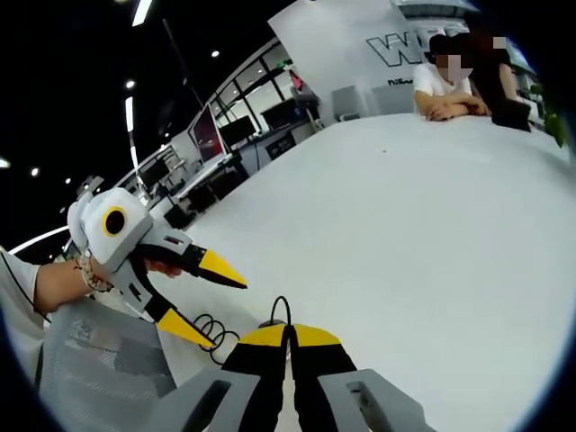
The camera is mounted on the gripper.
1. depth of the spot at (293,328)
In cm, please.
9.7 cm
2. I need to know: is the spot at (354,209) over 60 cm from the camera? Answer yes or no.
No
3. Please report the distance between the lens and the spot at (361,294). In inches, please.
6.5 in
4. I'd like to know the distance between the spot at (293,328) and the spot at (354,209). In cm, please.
21.7 cm
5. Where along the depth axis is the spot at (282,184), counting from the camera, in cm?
48.2 cm
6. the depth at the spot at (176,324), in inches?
5.3 in
